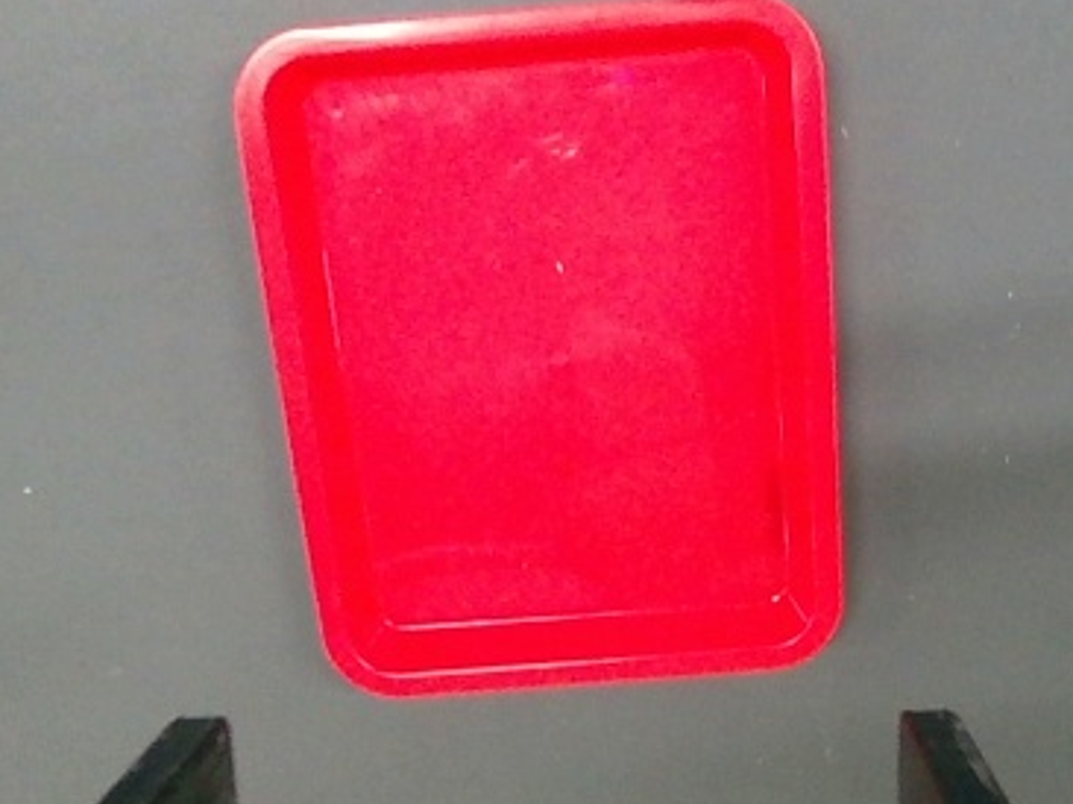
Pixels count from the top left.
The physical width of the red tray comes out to 10.3 inches.
